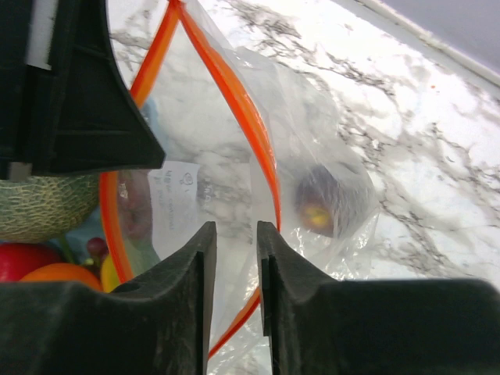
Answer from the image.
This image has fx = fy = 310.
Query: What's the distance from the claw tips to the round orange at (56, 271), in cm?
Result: around 19.7 centimetres
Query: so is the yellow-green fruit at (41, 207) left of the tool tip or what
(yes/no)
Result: yes
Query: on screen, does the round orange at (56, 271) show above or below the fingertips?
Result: below
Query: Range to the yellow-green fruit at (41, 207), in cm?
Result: around 25.8 centimetres
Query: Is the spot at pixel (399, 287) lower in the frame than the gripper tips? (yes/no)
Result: yes
